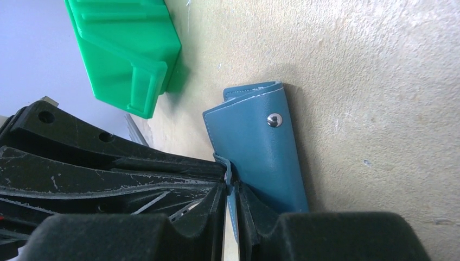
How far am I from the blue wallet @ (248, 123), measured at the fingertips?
Around 42 millimeters

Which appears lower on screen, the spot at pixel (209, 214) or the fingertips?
The spot at pixel (209, 214)

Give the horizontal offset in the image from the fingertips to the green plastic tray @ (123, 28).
Left 90 millimeters

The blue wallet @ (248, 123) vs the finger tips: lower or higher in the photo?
Higher

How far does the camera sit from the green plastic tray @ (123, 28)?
Around 195 millimeters

